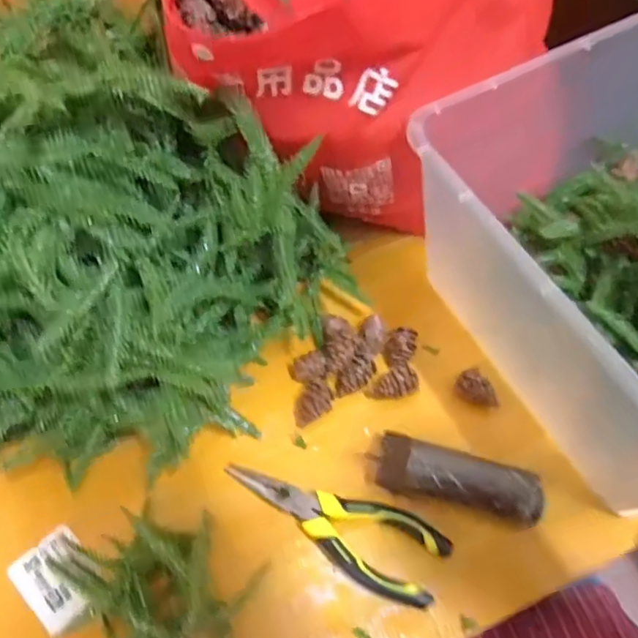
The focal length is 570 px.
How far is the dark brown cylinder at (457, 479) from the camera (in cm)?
39.3
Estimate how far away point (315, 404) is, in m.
0.421
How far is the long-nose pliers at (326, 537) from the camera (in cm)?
39.1
